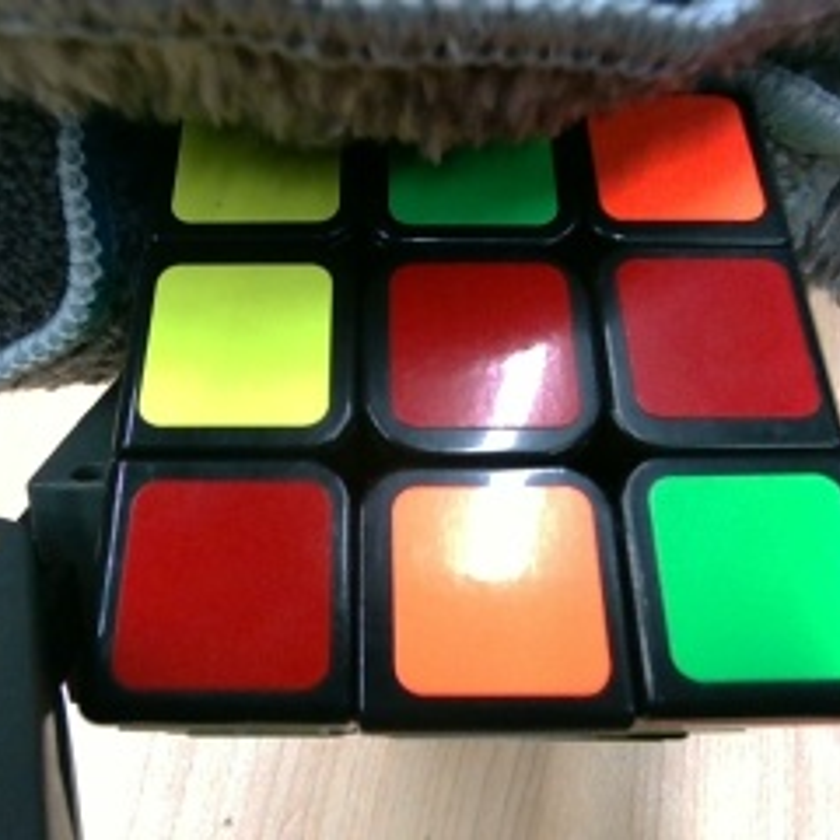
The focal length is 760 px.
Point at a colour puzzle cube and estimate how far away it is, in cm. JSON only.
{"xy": [488, 474], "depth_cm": 7.3}
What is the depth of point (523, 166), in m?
0.085
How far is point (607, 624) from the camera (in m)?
0.068
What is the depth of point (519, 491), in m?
0.073
